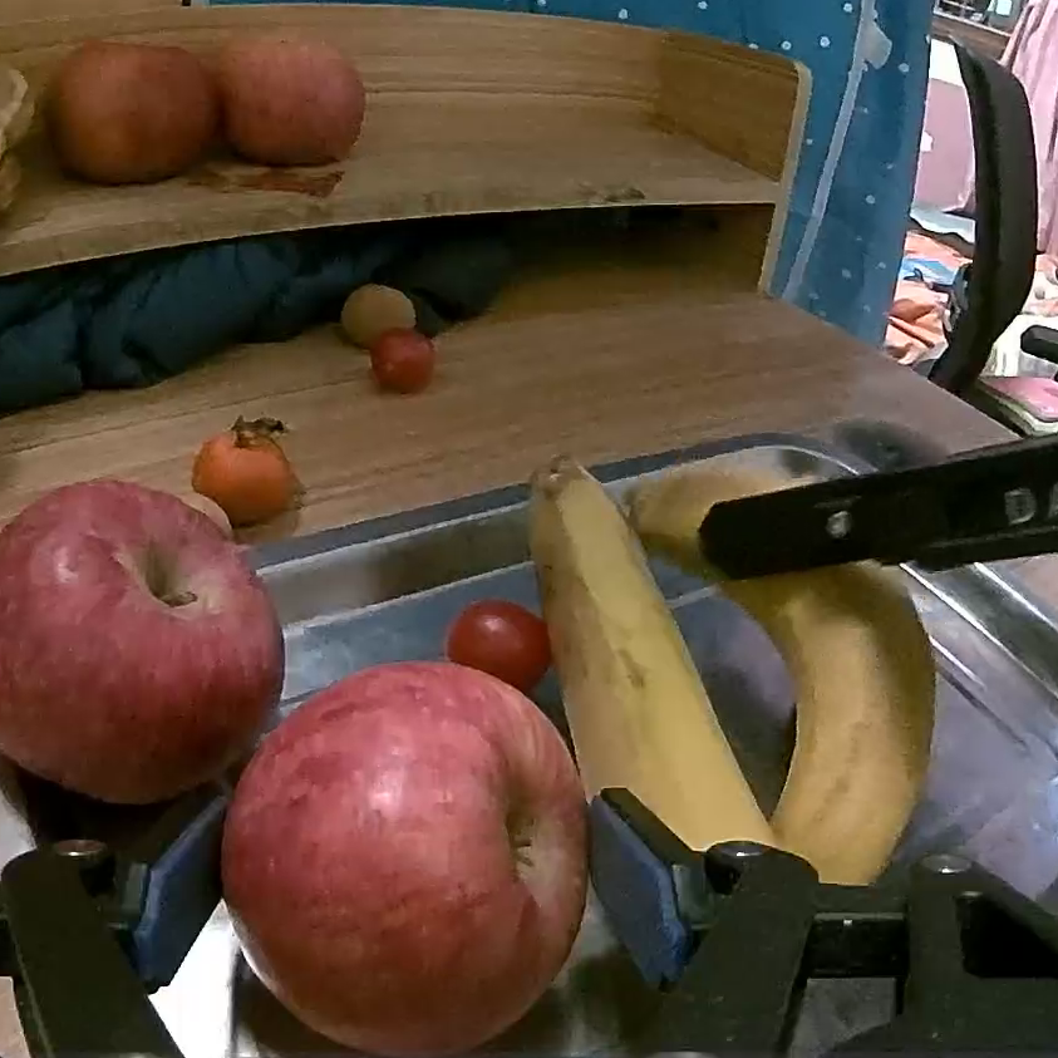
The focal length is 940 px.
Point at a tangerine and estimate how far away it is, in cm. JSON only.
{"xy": [247, 477], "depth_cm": 27.1}
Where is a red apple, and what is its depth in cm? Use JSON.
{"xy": [389, 822], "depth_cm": 12.1}
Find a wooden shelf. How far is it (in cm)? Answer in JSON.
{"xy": [527, 182], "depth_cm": 39.2}
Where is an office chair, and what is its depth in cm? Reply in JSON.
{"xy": [1004, 220], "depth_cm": 80.9}
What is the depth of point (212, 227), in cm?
33.0
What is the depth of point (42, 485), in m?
0.29
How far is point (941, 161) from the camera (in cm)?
211.1
